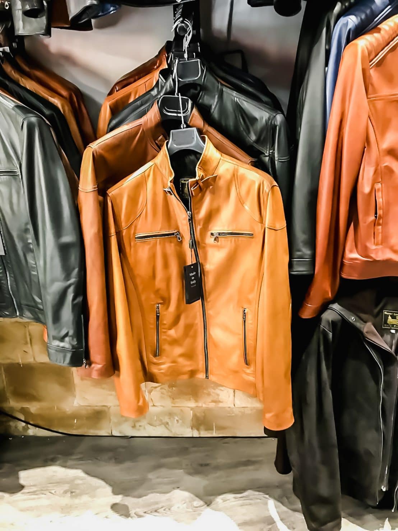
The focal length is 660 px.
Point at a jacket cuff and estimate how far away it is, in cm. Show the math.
Position in the image: (96, 371)
Endpoints: (77, 371), (114, 370)
Span in the image = sqrt((114 - 77)^2 + (371 - 370)^2) = 37 px
True span: about 10.3 cm
Distance = focal length * true span / span in the image = 660 * 10.3 / 37 = 183.7 cm
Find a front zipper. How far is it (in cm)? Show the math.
Position in the image: (197, 259)
Endpoints: (170, 186), (207, 379)
Span in the image = sqrt((207 - 170)^2 + (379 - 186)^2) = 197 px
True span: about 53.8 cm
Distance = focal length * true span / span in the image = 660 * 53.8 / 197 = 180.2 cm
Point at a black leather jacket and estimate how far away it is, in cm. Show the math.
Position in the image: (228, 122)
Endpoints: (152, 89), (291, 150)
Span in the image = sqrt((291 - 152)^2 + (150 - 89)^2) = 152 px
True span: about 40.7 cm
Distance = focal length * true span / span in the image = 660 * 40.7 / 152 = 176.7 cm
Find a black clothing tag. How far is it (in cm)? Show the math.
Position in the image: (192, 283)
Endpoints: (191, 264), (191, 303)
Span in the image = 303 - 264 = 39 px
True span: about 11.0 cm
Distance = focal length * true span / span in the image = 660 * 11.0 / 39 = 186.2 cm
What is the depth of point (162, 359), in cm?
196.6
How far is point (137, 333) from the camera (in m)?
1.92
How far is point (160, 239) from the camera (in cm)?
184.8
